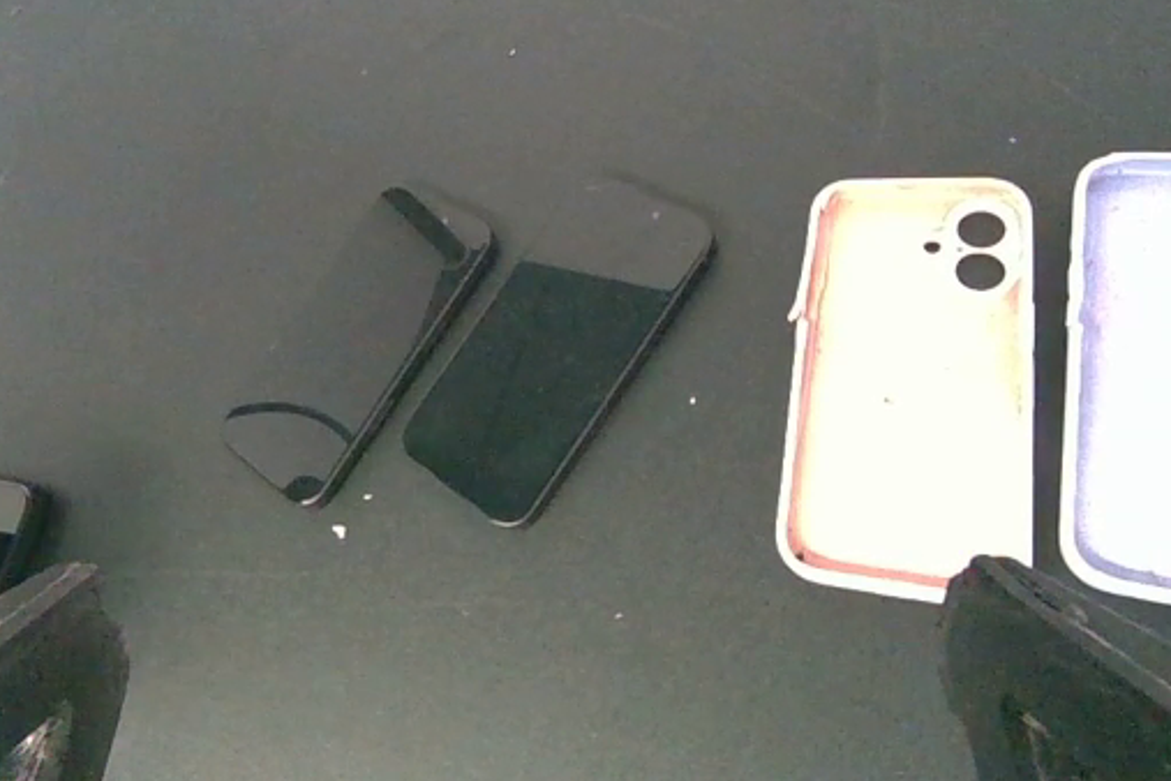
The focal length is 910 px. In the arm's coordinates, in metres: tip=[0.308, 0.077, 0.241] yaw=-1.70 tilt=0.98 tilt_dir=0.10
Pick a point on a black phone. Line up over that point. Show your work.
Black phone: at (523, 396)
Going straight down, the gripper lands at: (760, 719)
Error right in the image ≈ -0.079 m
Error up in the image ≈ 0.120 m
Image right, in the arm's axes = (cos(yaw), sin(yaw)) = (cos(-1.70), sin(-1.70)) = (-0.129, -0.992)
Image up, in the arm's axes = (-sin(yaw), cos(yaw)) = (0.992, -0.129)
Move = error right × image right + error up × image up = -0.079 × (-0.129, -0.992) + 0.120 × (0.992, -0.129) = (0.129, 0.063) m
Target = tip + move = (0.308, 0.077) + (0.129, 0.063) = (0.437, 0.140) m
Length of the move = √(0.129² + 0.063²) = 0.144 m
Lined up already (within 0.02 m)? 0.144 ≥ 0.02, so no
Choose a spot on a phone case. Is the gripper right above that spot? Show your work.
Phone case: at (908, 470)
Going straight down, the gripper lands at: (760, 719)
Error right in the image ≈ 0.058 m
Error up in the image ≈ 0.076 m
Image right, in the arm's axes = (cos(yaw), sin(yaw)) = (cos(-1.70), sin(-1.70)) = (-0.129, -0.992)
Image up, in the arm's axes = (-sin(yaw), cos(yaw)) = (0.992, -0.129)
Move = error right × image right + error up × image up = 0.058 × (-0.129, -0.992) + 0.076 × (0.992, -0.129) = (0.068, -0.067) m
Target = tip + move = (0.308, 0.077) + (0.068, -0.067) = (0.376, 0.010) m
Length of the move = √(0.068² + (-0.067)²) = 0.095 m
Lined up (within 0.02 m)? 0.095 ≥ 0.02, so no
